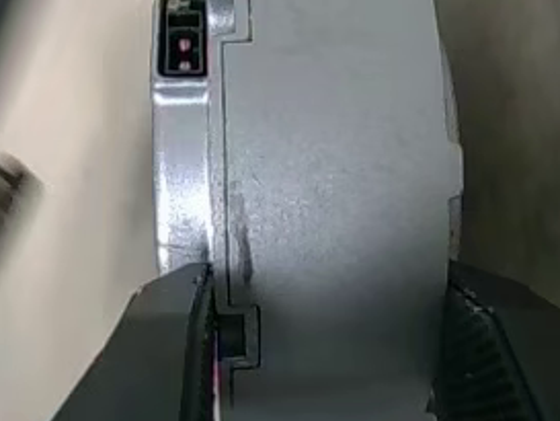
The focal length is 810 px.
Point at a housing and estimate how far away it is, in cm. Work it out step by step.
Pixel: (337, 157)
Endpoints: (154, 180), (462, 180)
Size in pixels = 462 − 154 = 308 px
Physical size ≈ 3.6 cm
Distance from the camera = focal length × physical size / size in pixels = 810 × 3.6 / 308 = 9.5 cm
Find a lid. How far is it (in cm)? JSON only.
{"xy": [185, 167], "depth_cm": 9.7}
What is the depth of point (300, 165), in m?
0.088
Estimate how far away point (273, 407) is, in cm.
9.4
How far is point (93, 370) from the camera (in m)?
0.074
